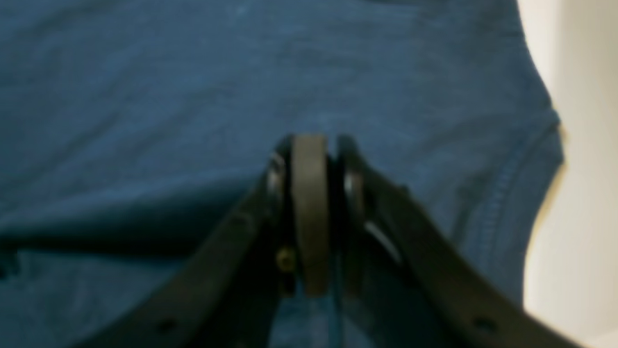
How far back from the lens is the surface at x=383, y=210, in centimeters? The surface at x=383, y=210 sits about 8.4 cm away.
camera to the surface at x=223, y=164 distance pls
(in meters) Somewhere near 0.202 m.
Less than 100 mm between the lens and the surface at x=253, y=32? No
